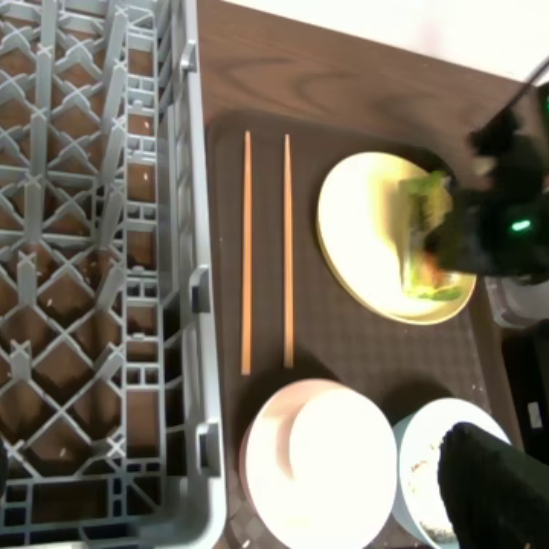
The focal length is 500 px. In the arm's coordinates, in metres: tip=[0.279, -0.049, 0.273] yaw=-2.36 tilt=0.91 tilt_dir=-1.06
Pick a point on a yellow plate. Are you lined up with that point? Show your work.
Yellow plate: at (362, 218)
Where the gripper would land if lowered straight down: (77, 477)
Error right in the picture: about 0.249 m
Error up in the picture: about 0.246 m
Picture right, in the arm's axes = (cos(yaw), sin(yaw)) = (cos(-2.36), sin(-2.36)) = (-0.710, -0.704)
Picture up, in the arm's axes = (-sin(yaw), cos(yaw)) = (0.704, -0.710)
Move = error right * picture right + error up * picture up = 0.249 * (-0.710, -0.704) + 0.246 * (0.704, -0.710) = (-0.004, -0.350) m
Target = tip + move = (0.279, -0.049) + (-0.004, -0.350) = (0.275, -0.399) m
Distance to move = sqrt((-0.004)^2 + (-0.350)^2) = 0.350 m
Lined up (within 0.02 m)? 0.350 >= 0.02, so no
